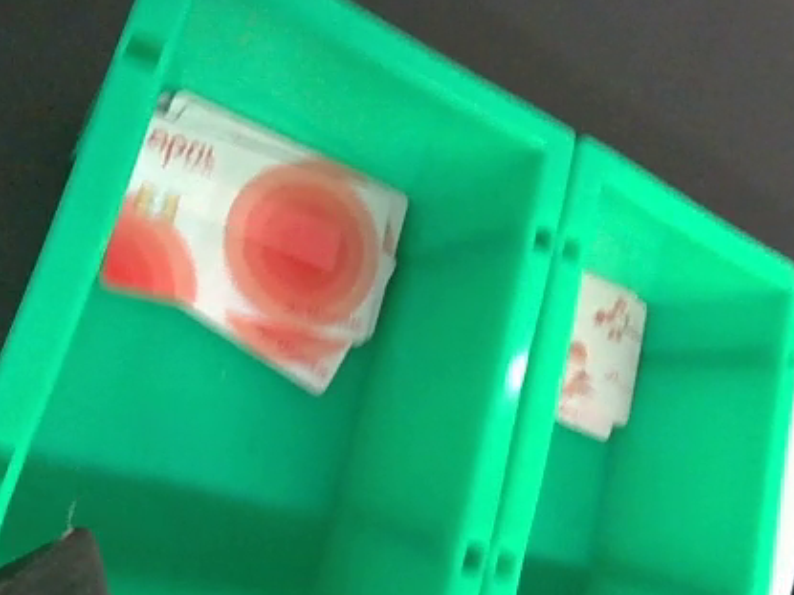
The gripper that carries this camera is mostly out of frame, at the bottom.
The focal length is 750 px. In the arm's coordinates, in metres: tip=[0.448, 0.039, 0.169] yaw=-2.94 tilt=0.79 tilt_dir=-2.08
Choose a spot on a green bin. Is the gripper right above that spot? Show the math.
Green bin: pixel (293, 536)
Spot straight below the gripper: (171, 483)
Error right in the image ≈ 0.039 m
Error up in the image ≈ -0.019 m
Image right, in the arm's axes = (cos(yaw), sin(yaw)) = (cos(-2.94), sin(-2.94)) = (-0.980, -0.200)
Image up, in the arm's axes = (-sin(yaw), cos(yaw)) = (0.200, -0.980)
Move = error right * image right + error up * image up = 0.039 * (-0.980, -0.200) + (-0.019) * (0.200, -0.980) = (-0.042, 0.011) m
Goal = tip + move = (0.448, 0.039) + (-0.042, 0.011) = (0.406, 0.050) m
Length of the move = sqrt((-0.042)^2 + 0.011^2) = 0.043 m
Lined up (within 0.02 m)? 0.043 >= 0.02, so no
